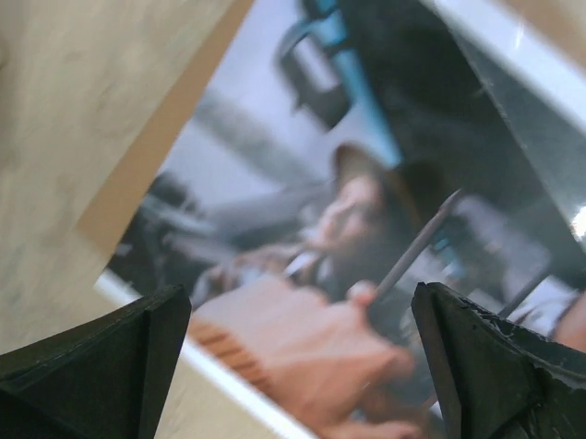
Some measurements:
**Question:** By how much, and which way, is the plain brown hardboard sheet at (104, 220) off to the side of the gripper, in centimeters? Answer in JSON. Use signs: + is left.
**Answer:** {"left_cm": 14.9}

**Question:** How far should the end effector advance along its axis to be level with the plain brown hardboard sheet at (104, 220), in centimeters? Answer in JSON.
**Answer:** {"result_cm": 11.1}

